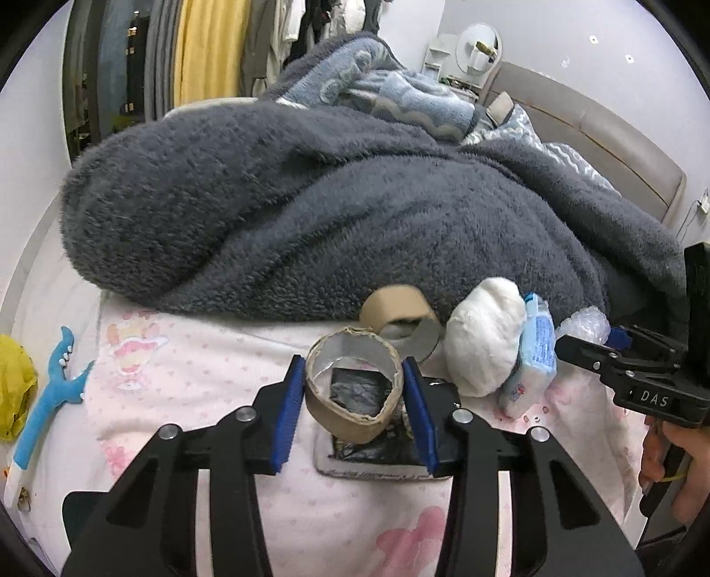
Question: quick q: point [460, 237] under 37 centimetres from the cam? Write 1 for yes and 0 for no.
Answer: 1

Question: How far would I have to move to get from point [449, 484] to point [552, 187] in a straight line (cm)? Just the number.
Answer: 32.1

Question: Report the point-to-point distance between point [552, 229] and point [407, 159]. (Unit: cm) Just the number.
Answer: 15.8

